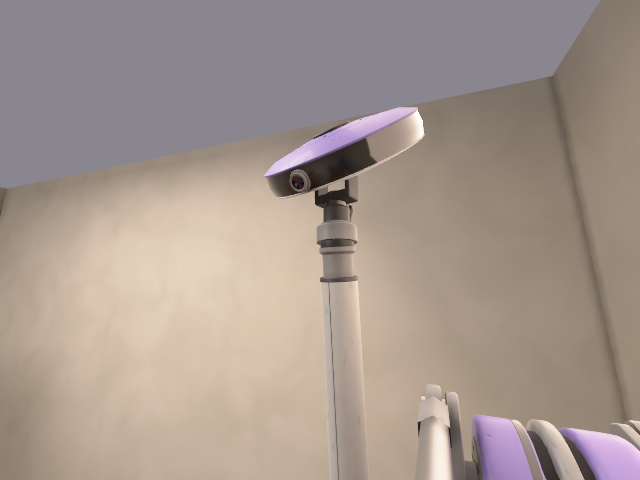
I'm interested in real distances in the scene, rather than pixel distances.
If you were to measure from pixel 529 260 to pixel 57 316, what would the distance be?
2958 mm

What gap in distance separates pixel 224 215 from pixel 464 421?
63.05 inches

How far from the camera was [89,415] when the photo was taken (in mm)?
1718

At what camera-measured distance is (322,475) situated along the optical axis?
124.3cm

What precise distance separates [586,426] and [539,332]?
1.119 ft

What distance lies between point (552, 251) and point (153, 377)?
2167mm

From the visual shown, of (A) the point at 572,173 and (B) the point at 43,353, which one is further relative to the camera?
(B) the point at 43,353

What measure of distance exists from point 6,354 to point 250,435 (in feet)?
7.053

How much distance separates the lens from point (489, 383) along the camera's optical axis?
1121 mm

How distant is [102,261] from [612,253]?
9.163 ft

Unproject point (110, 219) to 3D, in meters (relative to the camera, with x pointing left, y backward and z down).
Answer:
(1.550, -2.021, -0.152)

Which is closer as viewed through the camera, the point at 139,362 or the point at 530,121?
the point at 530,121

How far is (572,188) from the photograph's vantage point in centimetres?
116.8

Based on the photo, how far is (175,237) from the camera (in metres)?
1.794

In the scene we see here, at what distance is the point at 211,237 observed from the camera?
170.4 centimetres

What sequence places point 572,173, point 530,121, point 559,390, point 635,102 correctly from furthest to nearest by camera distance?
point 530,121 > point 572,173 > point 559,390 > point 635,102

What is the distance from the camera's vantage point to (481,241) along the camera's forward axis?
48.61 inches

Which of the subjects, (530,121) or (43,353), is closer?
(530,121)

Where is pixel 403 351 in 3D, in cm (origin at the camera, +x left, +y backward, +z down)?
(-38.0, -124.3, 50.7)

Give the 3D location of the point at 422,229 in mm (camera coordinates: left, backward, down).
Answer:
(-497, -1324, -51)

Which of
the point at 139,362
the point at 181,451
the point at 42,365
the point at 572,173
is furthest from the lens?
the point at 42,365

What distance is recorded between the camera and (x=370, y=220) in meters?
1.413

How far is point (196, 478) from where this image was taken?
142.2 centimetres
